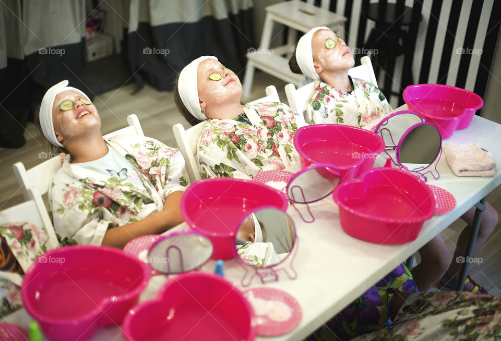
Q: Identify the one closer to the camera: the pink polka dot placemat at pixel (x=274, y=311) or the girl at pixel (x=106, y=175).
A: the pink polka dot placemat
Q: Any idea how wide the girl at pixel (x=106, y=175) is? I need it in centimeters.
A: 40 cm
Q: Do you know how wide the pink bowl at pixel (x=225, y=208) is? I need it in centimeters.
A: 28 cm
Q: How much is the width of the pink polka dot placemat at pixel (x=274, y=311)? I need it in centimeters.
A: 16 cm
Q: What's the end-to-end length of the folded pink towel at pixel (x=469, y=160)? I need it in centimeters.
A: 17 cm
